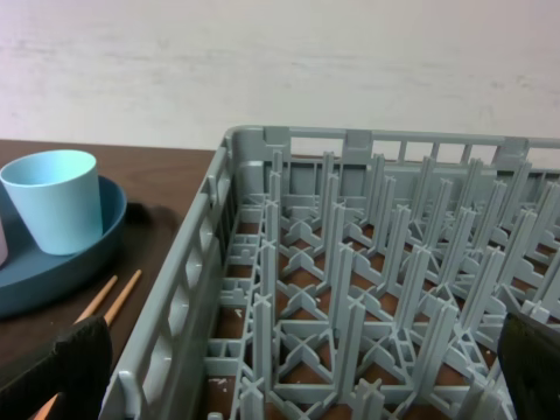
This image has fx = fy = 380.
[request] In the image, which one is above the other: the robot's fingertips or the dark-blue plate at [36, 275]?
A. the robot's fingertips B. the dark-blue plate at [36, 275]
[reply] B
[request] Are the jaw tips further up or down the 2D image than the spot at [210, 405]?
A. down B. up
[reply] B
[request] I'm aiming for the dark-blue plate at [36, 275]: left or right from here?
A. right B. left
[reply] B
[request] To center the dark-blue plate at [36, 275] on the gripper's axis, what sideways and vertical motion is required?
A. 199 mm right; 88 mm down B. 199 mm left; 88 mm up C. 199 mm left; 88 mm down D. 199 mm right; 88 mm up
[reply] C
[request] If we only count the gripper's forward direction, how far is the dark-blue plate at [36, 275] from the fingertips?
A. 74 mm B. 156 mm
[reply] B
